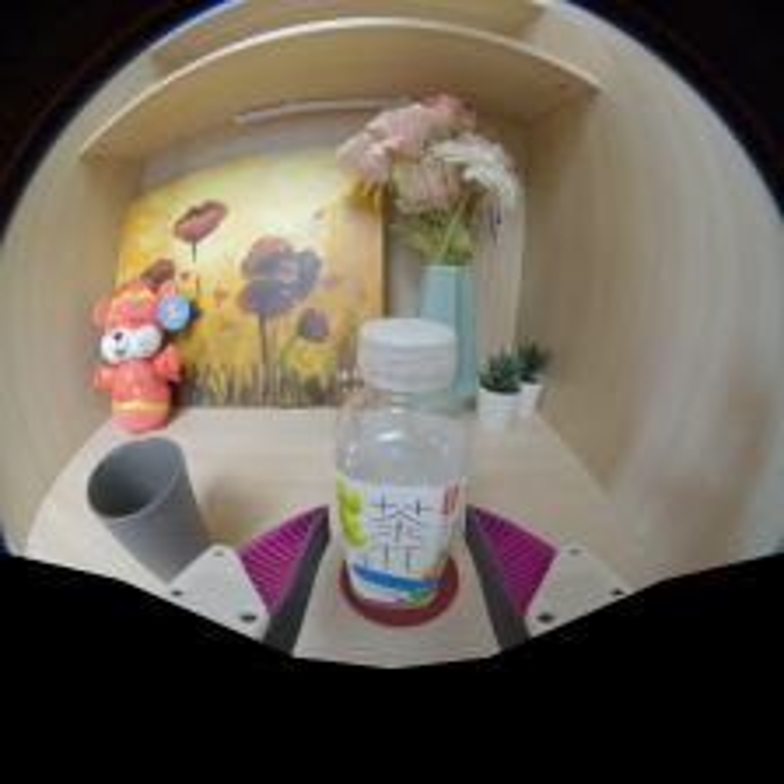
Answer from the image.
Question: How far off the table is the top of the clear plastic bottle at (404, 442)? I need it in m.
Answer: About 0.185 metres.

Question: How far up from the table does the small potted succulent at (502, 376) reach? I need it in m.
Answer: About 0.094 metres.

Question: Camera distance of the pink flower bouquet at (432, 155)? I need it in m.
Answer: About 0.256 metres.

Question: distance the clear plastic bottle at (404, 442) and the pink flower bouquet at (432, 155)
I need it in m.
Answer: About 0.310 metres.

